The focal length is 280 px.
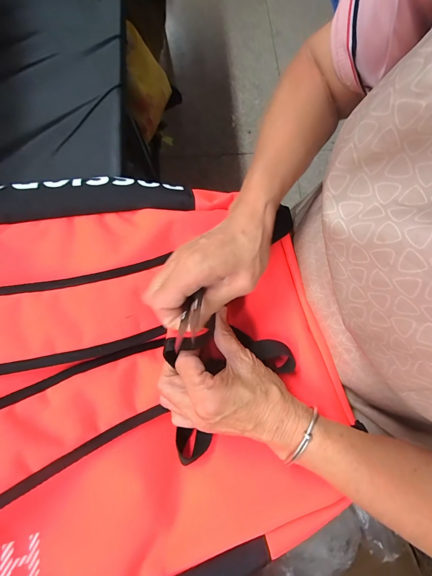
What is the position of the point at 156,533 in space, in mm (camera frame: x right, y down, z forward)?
(-49, 217, 265)

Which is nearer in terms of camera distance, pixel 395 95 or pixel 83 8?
pixel 395 95

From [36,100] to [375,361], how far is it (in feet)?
1.62

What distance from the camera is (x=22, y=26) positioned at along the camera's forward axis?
1.422 ft

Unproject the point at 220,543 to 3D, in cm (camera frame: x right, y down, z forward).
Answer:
(0.7, 22.1, 25.2)

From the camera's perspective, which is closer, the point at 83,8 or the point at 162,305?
the point at 162,305

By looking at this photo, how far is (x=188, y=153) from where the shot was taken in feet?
3.92

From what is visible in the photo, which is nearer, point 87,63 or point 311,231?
point 311,231

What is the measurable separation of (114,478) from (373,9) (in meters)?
0.46

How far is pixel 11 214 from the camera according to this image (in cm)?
32.9

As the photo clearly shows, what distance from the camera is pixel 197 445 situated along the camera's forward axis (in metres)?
0.29

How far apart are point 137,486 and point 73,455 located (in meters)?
0.07

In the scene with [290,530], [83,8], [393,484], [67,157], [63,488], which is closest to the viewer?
[393,484]

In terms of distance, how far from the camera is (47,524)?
0.27 m

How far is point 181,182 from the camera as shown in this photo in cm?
117.2

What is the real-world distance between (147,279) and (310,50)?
0.959ft

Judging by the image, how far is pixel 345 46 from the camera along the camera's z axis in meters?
0.23

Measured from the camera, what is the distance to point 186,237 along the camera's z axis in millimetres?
324

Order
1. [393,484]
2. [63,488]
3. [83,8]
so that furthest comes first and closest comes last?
1. [83,8]
2. [63,488]
3. [393,484]

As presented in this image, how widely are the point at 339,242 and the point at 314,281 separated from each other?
5.22 inches

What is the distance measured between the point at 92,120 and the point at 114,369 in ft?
1.05

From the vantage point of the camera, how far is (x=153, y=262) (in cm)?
31.6

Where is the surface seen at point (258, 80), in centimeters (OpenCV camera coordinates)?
(20.8, -96.8, 128.1)
